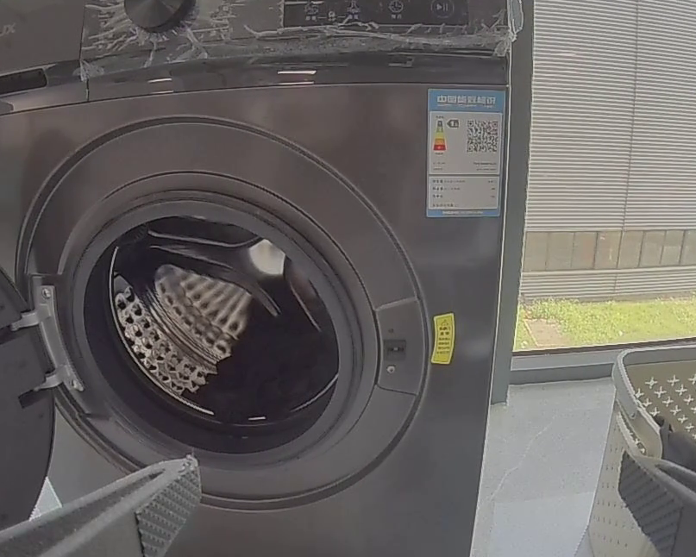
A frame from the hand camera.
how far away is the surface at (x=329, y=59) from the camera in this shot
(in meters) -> 0.335 meters
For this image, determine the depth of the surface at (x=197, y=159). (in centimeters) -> 38.4 centimeters
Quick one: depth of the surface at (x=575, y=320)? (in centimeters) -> 109.2 centimeters
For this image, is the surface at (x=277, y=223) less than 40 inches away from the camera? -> yep
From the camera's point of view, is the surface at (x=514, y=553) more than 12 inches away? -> yep
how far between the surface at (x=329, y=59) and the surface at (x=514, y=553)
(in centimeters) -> 78.7 centimeters
